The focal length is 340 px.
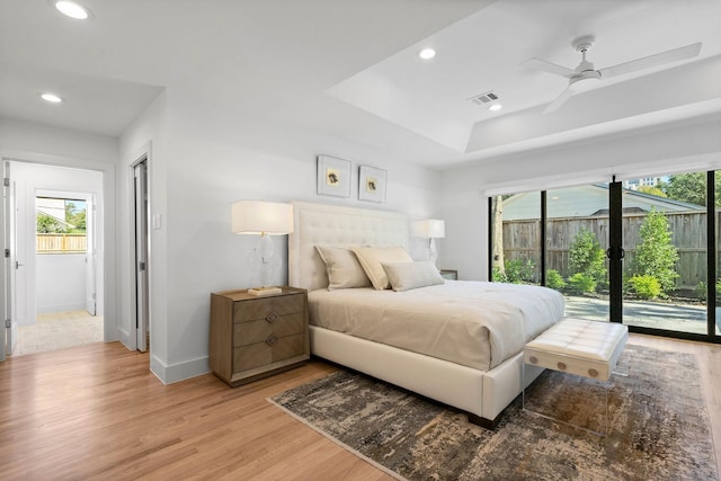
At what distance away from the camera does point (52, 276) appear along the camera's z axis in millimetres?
5555

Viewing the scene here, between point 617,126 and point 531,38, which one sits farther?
point 617,126

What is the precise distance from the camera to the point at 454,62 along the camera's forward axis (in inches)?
113

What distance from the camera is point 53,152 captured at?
11.5 ft

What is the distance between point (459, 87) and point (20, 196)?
19.6 feet

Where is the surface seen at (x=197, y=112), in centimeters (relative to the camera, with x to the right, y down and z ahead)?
(-139, -110, 290)

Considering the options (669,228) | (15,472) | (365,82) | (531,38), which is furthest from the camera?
(669,228)

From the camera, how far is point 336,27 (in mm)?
2008

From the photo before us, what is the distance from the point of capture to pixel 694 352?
3.44 metres

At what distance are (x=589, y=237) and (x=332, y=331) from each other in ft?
12.1

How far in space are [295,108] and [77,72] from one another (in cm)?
163

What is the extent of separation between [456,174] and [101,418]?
5.28 m

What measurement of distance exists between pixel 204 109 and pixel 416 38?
1903 mm

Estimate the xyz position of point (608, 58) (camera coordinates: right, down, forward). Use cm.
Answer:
(206, -151, 282)

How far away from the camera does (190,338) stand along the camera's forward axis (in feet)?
9.27

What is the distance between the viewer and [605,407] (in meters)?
2.27

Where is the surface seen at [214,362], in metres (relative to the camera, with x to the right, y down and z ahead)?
(-1.20, 1.00, 2.79)

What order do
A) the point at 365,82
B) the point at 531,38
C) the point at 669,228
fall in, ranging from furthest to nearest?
the point at 669,228 → the point at 365,82 → the point at 531,38

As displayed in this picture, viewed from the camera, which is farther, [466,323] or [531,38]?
[531,38]

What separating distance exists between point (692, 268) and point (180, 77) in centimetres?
554

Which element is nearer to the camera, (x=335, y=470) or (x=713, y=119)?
(x=335, y=470)

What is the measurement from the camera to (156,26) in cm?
197

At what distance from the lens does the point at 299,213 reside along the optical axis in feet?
11.5
